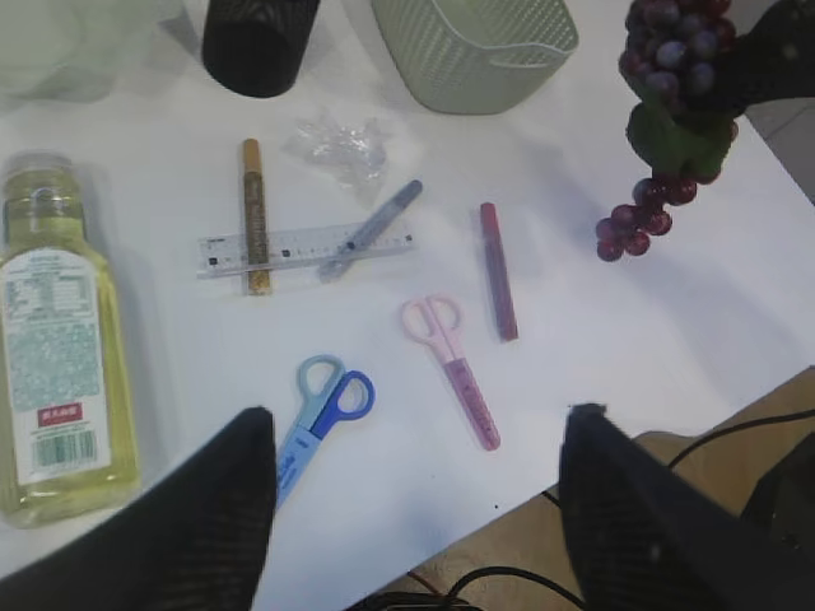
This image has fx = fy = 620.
**Question:** In the camera's view, shifting the gripper which way, right or left, would widen the sideways gap to the blue scissors?
**Answer:** right

**Question:** If the image were flipped horizontally, which would be further left, the bottle @ column 69, row 457 or the blue scissors?
**Answer:** the blue scissors

**Question:** To measure how far the bottle @ column 69, row 457 is from the gripper, holding the tape's zero end at the gripper, which way would the tape run as seen from the camera, left or right?
**Answer:** left

